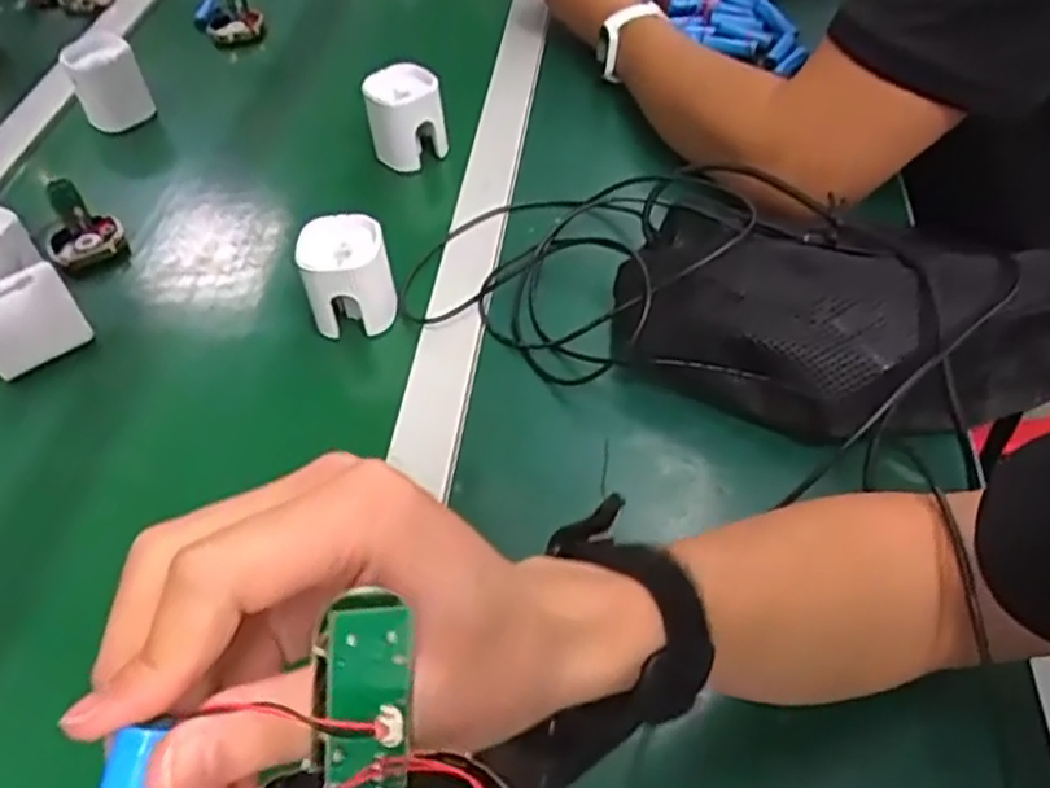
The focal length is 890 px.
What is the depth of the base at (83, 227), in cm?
69.6
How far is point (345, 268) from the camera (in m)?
0.576
